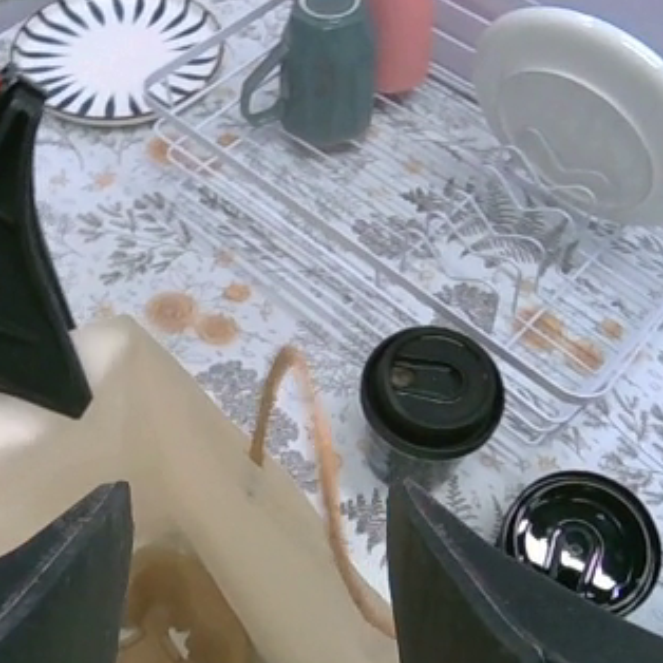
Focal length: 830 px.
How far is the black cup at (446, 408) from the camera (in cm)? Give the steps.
True size ~ 8.5 cm
Edge pixels: (364, 408), (503, 408)
Size in pixels = 503 - 364 = 139 px
Distance from the camera = focal length * true size / size in pixels = 830 * 8.5 / 139 = 50.8 cm
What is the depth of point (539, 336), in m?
0.648
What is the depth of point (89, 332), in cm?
32.7
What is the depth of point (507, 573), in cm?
10.0
